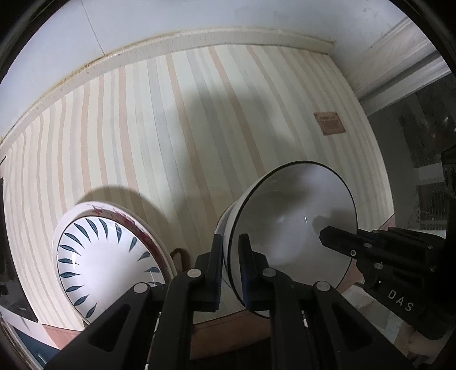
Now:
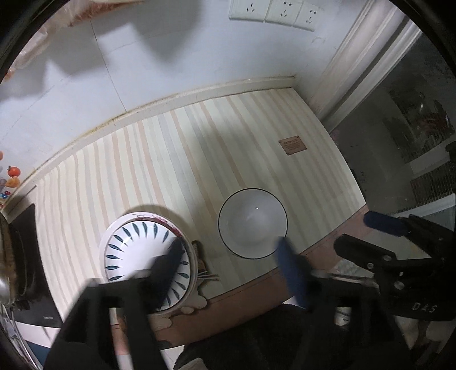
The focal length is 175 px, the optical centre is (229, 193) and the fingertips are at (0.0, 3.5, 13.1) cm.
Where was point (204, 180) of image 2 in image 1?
[202, 156]
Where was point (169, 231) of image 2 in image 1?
[135, 237]
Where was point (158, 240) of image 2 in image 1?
[124, 246]
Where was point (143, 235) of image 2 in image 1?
[103, 237]
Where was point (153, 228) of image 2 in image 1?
[114, 230]
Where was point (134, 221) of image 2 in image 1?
[88, 216]
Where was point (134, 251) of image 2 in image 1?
[95, 256]
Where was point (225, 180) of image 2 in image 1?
[234, 159]
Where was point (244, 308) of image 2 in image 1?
[239, 334]
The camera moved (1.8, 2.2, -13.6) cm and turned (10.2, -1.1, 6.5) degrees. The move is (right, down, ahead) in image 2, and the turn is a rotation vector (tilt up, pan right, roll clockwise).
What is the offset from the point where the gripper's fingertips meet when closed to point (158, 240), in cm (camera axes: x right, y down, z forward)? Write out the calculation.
Same point in image 1: (124, 246)
Lens distortion: too large to triangulate
Estimated depth ≈ 30.1 cm
Right of the camera ≈ -13.3 cm
Down from the camera ≈ 8.8 cm
From the fingertips = (right, down, depth) - fingertips = (-13.3, 8.8, 30.1) - (0.0, 3.5, 13.1) = (-13.3, 5.3, 17.0) cm
Between the fingers? no
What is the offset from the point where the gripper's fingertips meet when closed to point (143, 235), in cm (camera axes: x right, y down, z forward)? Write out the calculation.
Same point in image 1: (103, 237)
Lens distortion: too large to triangulate
Estimated depth ≈ 29.9 cm
Right of the camera ≈ -16.4 cm
Down from the camera ≈ 8.1 cm
From the fingertips = (right, down, depth) - fingertips = (-16.4, 8.1, 29.9) - (0.0, 3.5, 13.1) = (-16.4, 4.6, 16.8) cm
Between the fingers? no
